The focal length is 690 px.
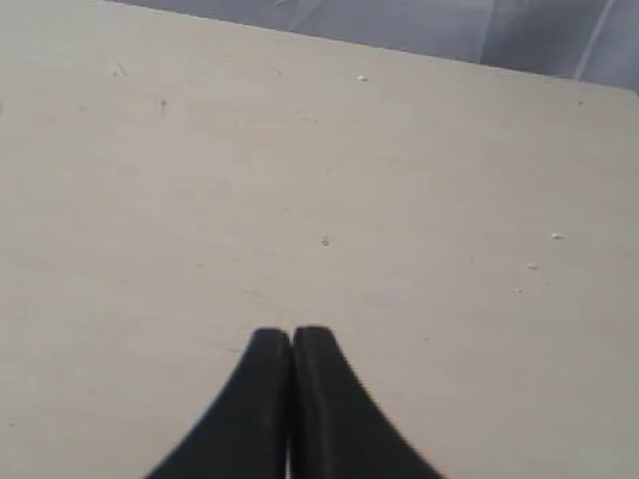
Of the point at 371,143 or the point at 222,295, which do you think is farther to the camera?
the point at 371,143

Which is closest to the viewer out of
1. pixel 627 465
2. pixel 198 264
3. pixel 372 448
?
pixel 372 448

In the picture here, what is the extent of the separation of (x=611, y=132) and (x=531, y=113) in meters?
0.071

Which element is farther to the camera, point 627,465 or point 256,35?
point 256,35

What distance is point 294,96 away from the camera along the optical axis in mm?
558

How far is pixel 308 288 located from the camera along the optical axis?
1.264 feet

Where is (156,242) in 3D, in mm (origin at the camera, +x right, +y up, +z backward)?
(-92, -2, -389)

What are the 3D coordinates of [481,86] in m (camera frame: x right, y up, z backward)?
(0.150, 0.142, -0.641)

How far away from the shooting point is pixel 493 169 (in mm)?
527

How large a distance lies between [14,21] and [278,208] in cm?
31.2

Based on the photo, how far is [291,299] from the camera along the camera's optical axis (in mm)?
376

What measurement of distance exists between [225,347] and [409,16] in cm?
52.1

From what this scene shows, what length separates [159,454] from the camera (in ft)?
0.955

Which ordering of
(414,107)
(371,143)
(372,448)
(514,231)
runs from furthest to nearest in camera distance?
(414,107) → (371,143) → (514,231) → (372,448)

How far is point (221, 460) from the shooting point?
0.078 m

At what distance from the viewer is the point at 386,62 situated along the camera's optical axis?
2.115 ft

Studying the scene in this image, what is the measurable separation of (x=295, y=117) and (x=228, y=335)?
23.4 cm

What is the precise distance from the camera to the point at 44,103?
0.478 meters

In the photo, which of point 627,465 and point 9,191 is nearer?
point 627,465

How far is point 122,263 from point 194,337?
0.064 m

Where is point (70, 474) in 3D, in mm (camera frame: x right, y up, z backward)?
(-97, -91, -277)

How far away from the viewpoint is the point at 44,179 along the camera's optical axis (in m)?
0.414

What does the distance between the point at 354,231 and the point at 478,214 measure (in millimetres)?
97
